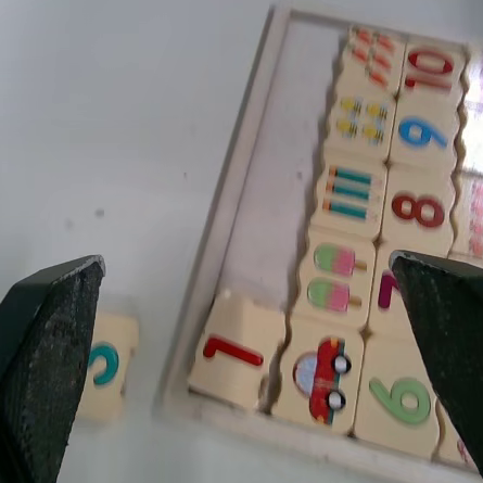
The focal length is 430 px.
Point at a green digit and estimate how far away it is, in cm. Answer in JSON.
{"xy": [405, 386], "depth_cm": 14.7}
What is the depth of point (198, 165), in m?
0.18
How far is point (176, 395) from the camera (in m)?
0.15
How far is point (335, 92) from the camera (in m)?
0.19
